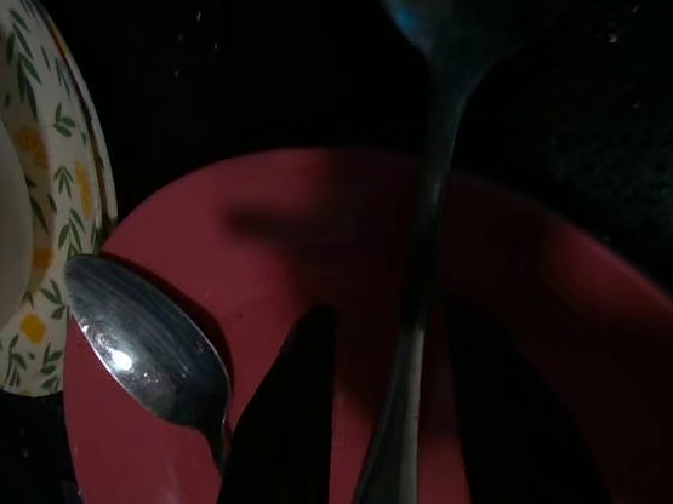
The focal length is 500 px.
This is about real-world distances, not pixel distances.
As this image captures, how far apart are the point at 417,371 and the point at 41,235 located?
15.8cm

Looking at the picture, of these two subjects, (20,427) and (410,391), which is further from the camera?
(20,427)

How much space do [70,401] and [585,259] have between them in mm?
178

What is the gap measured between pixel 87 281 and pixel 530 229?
133 millimetres

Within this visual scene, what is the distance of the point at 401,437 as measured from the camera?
0.11m

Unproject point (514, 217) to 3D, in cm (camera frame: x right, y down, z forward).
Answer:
(3.4, -0.7, 9.2)

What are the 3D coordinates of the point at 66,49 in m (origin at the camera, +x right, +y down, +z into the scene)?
(-0.088, -0.066, 0.163)

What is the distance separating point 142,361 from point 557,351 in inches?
4.91

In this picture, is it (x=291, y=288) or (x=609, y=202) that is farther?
(x=291, y=288)

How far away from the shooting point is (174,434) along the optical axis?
0.18 m

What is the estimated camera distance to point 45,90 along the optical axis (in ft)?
0.56

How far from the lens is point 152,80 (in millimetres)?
165

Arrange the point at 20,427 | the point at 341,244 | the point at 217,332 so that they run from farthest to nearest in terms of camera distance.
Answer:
1. the point at 20,427
2. the point at 217,332
3. the point at 341,244

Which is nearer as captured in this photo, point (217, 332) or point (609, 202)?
point (609, 202)

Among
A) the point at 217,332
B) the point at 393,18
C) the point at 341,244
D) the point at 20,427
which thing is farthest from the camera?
the point at 20,427

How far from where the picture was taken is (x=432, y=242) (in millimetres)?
96

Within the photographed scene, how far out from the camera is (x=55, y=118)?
0.17 meters

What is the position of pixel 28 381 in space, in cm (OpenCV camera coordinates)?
(-13.6, 5.7, 22.0)

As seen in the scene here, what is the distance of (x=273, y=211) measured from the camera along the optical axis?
4.93 inches

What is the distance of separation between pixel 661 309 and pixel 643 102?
4.3cm

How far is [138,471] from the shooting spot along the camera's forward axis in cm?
18.7

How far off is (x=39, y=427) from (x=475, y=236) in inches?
9.77

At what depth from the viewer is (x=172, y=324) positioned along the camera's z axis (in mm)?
153
